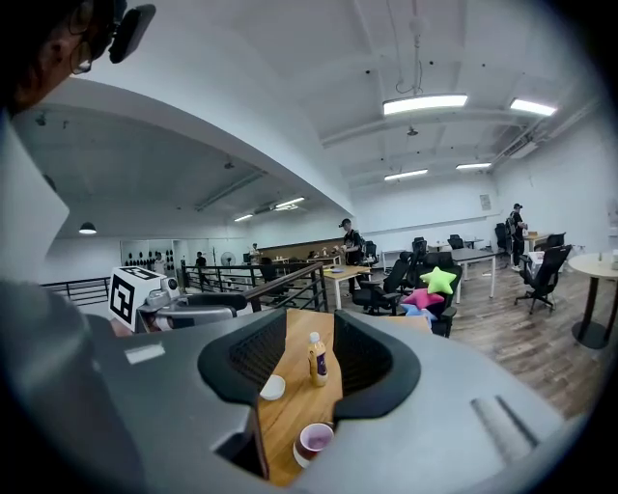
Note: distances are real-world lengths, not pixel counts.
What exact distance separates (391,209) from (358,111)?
370.4 cm

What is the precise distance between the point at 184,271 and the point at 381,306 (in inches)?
247.38

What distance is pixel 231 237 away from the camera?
5834mm

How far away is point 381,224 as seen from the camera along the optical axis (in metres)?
5.066

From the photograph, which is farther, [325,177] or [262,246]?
[262,246]

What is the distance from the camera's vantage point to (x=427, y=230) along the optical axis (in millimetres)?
4338

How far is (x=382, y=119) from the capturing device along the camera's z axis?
7.459ft

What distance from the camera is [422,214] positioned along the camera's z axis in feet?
14.404

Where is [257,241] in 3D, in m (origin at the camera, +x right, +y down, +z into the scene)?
(-2.236, 0.015, 6.203)

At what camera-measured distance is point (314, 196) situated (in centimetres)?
260.8

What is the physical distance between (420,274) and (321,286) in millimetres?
1411

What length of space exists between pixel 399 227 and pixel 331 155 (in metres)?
3.458

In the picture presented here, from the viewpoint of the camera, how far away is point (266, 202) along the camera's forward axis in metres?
5.777

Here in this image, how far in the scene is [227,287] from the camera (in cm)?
367.5

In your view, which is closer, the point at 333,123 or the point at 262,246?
the point at 333,123

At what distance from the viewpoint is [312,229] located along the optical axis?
6.117 metres

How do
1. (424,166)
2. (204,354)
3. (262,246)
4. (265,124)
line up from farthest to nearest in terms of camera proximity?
(262,246), (424,166), (265,124), (204,354)

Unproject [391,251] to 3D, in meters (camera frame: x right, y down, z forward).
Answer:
(2.940, 0.354, 4.753)

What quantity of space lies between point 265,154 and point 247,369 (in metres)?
1.532

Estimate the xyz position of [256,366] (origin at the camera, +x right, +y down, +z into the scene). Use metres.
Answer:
(-0.029, 0.069, 0.063)

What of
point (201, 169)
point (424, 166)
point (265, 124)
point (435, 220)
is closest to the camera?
point (265, 124)

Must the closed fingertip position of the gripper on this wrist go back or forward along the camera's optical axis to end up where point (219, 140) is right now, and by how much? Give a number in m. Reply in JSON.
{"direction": "forward", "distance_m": 0.797}

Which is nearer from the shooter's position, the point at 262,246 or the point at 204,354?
the point at 204,354

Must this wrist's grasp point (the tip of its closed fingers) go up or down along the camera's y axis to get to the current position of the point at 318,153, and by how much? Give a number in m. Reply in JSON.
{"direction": "up", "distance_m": 1.795}

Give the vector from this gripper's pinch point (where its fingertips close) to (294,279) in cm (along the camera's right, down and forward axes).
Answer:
(-14.3, 34.4, 138.7)

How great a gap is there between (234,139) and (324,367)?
4.935 feet

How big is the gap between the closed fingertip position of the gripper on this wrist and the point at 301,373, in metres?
0.608
